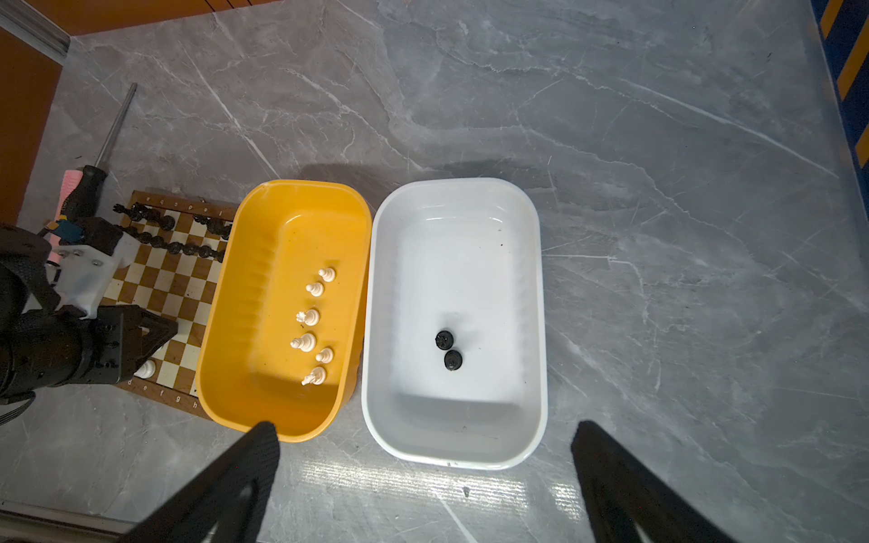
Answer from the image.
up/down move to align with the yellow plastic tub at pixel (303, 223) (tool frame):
Down 0.05 m
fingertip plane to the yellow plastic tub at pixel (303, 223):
0.32 m
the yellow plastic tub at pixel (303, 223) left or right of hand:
Left
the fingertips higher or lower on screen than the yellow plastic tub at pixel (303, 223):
Lower
